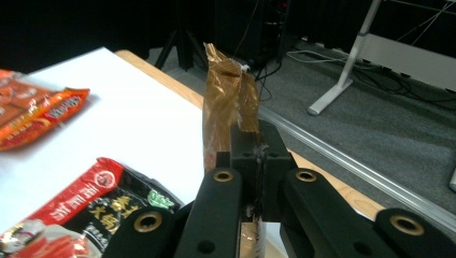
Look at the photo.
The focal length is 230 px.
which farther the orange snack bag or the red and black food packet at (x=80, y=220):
orange snack bag
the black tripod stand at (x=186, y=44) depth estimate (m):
1.619
